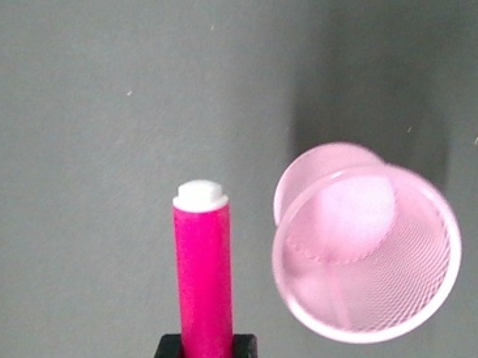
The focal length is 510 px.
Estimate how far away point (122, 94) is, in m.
0.32
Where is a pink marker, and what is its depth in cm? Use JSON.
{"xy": [201, 203], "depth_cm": 13.8}
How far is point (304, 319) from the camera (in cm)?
23.0
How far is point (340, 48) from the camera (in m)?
0.31
